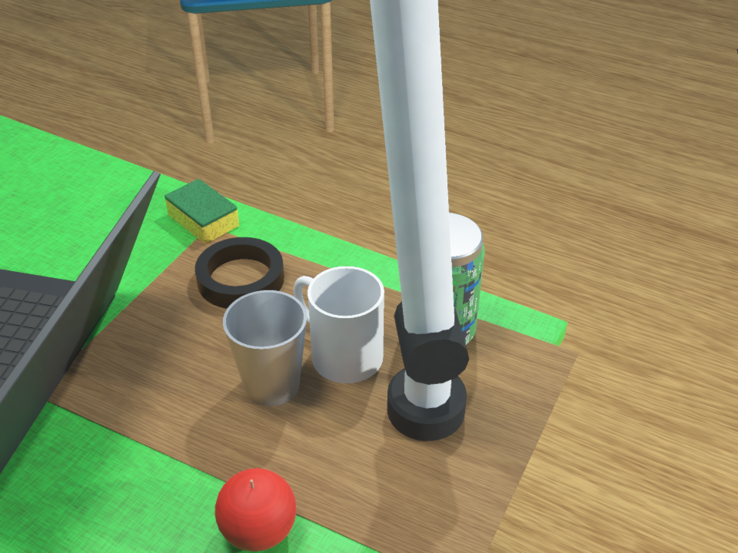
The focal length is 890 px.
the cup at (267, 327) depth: 949 mm
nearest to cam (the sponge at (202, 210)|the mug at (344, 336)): the mug
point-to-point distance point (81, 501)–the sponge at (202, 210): 415 mm
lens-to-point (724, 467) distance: 1882 mm
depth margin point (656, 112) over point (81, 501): 2081 mm
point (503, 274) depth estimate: 2338 mm
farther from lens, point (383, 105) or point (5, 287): point (5, 287)
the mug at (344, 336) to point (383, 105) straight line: 310 mm
